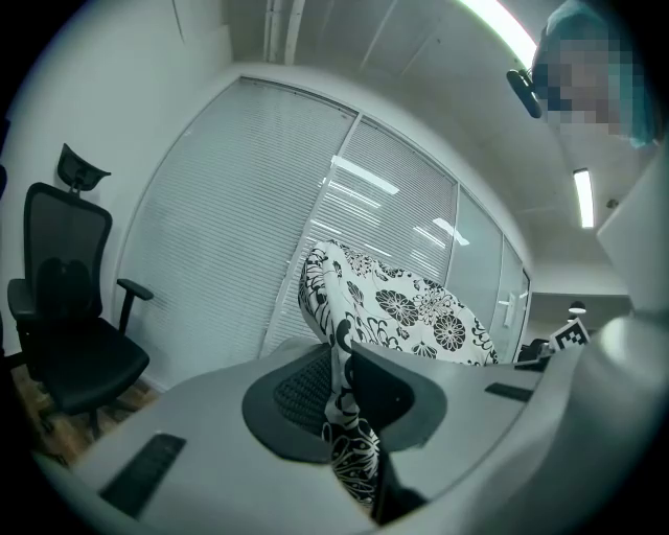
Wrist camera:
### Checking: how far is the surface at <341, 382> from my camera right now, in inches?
3.5

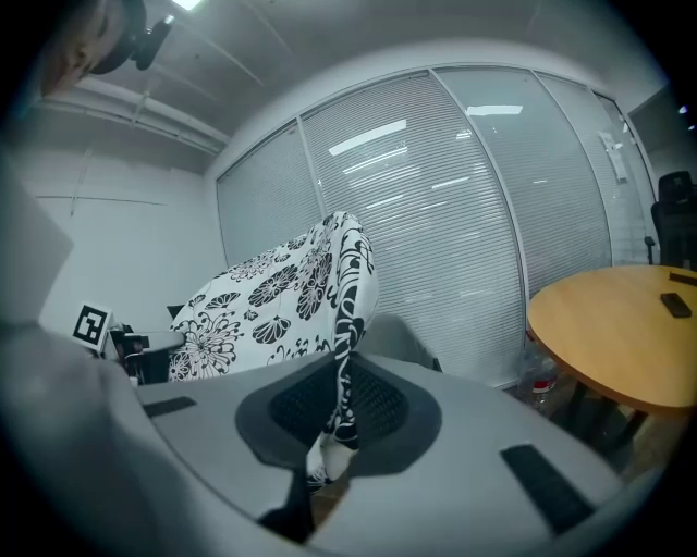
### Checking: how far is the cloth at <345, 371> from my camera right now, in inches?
3.6

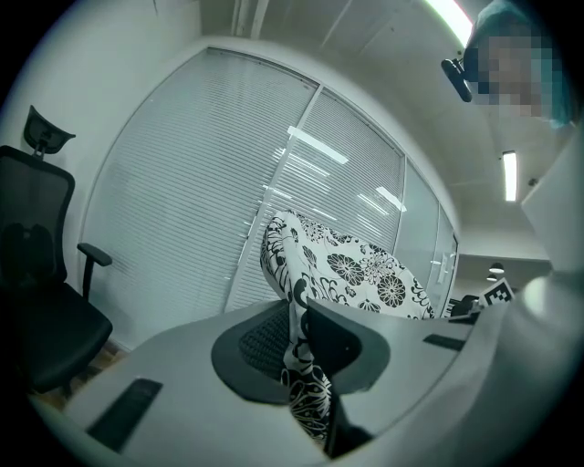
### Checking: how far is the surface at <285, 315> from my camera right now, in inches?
3.6

